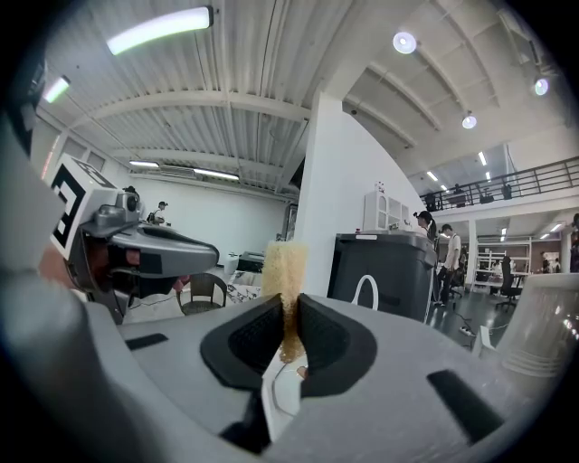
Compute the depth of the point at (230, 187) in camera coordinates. Estimated at 422.8 cm.
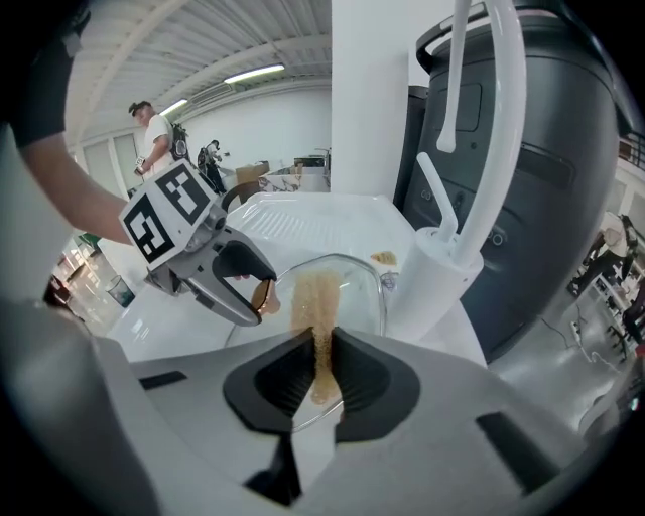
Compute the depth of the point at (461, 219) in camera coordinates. Estimated at 28.5 cm.
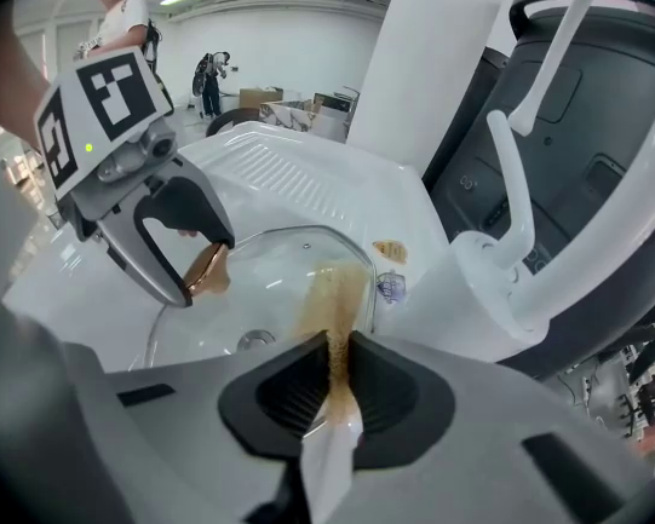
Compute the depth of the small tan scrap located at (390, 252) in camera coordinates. Estimated at 21.7 cm.
